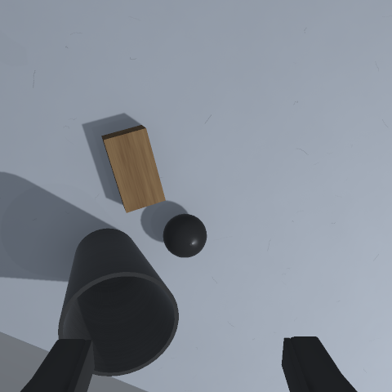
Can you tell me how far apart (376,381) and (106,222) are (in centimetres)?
42.9

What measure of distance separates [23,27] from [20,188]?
0.124 m

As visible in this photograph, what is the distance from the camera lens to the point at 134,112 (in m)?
0.340

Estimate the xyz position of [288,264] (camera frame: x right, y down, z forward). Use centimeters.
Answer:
(10.1, 7.4, 43.5)

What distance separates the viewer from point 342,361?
504 mm

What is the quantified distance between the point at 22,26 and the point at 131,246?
0.607 feet

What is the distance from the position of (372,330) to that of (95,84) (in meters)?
0.438

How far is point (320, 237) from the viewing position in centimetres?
43.7

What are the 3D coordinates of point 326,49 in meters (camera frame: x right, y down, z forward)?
(0.122, -0.137, 0.374)

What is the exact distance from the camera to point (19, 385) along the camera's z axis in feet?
4.547

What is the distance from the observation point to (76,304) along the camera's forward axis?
0.316m

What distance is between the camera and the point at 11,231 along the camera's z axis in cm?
33.9

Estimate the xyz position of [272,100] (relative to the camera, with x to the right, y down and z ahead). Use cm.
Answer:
(7.1, -8.9, 37.4)

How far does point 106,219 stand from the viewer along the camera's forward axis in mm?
360

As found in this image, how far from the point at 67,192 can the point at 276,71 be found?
0.215 m

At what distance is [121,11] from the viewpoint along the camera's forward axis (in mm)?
315

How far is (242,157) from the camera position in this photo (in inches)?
15.01
